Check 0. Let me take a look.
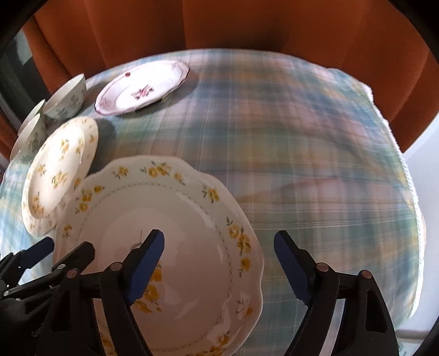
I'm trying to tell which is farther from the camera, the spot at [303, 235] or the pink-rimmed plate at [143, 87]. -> pink-rimmed plate at [143, 87]
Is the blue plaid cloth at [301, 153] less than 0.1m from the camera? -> Nope.
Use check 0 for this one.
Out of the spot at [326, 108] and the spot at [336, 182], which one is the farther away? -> spot at [326, 108]
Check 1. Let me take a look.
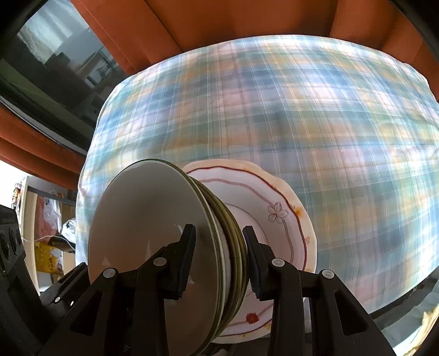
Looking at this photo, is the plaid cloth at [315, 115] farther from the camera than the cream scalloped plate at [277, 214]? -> Yep.
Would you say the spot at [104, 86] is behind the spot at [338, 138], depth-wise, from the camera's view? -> Yep.
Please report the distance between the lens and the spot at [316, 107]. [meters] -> 0.21
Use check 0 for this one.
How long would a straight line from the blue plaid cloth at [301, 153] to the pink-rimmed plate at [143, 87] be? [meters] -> 0.29
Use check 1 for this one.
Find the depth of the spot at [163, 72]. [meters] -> 0.33
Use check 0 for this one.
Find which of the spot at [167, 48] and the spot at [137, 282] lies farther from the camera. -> spot at [167, 48]
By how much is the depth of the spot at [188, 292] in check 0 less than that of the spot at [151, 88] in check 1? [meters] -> 0.20
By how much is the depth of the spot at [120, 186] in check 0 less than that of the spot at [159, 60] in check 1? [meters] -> 0.20
